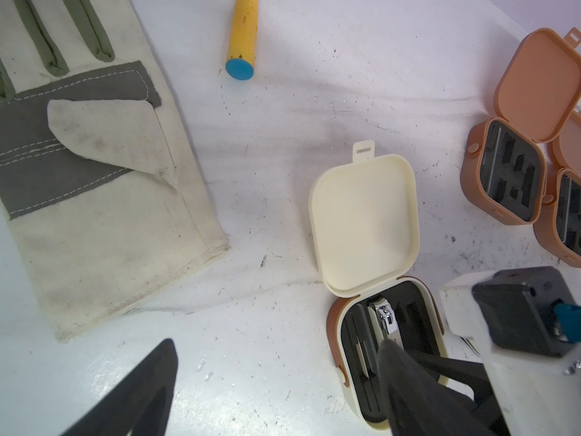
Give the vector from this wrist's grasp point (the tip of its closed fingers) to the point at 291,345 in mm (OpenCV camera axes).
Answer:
(3, 55, 120)

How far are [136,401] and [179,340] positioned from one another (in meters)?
0.134

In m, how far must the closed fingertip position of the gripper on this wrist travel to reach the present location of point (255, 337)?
0.123

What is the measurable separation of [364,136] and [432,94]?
120 mm

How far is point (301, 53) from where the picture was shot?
25.5 centimetres

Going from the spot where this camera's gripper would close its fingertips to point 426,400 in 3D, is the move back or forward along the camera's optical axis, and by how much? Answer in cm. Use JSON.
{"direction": "back", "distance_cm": 2.3}

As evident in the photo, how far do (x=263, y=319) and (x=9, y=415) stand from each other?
17.3 cm

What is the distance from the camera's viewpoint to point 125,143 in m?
0.183

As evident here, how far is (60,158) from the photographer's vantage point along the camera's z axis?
0.174 metres

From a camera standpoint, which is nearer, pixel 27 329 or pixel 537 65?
pixel 27 329

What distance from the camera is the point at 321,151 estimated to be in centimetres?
24.8

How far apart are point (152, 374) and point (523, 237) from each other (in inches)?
16.75

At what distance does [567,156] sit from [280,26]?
1.381 feet

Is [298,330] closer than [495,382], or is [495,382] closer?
[495,382]

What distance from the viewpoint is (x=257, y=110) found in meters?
0.232

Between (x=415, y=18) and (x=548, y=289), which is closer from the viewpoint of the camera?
(x=548, y=289)

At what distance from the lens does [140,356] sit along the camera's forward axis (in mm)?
179

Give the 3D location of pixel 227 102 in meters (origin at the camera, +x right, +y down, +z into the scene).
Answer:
(-0.059, -0.100, 0.224)

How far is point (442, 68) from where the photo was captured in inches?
12.56

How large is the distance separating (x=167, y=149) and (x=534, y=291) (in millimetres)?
239

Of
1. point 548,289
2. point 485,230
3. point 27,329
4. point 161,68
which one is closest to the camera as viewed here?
point 548,289

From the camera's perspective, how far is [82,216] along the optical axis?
0.175 m

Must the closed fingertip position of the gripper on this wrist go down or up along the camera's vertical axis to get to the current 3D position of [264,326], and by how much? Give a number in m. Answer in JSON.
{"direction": "down", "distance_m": 0.038}

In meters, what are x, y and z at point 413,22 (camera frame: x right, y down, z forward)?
(0.155, -0.231, 0.313)

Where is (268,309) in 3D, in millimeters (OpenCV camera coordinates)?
(-19, 74, 213)

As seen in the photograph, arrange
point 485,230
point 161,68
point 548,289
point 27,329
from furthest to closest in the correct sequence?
point 485,230, point 161,68, point 27,329, point 548,289

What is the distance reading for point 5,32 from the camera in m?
0.169
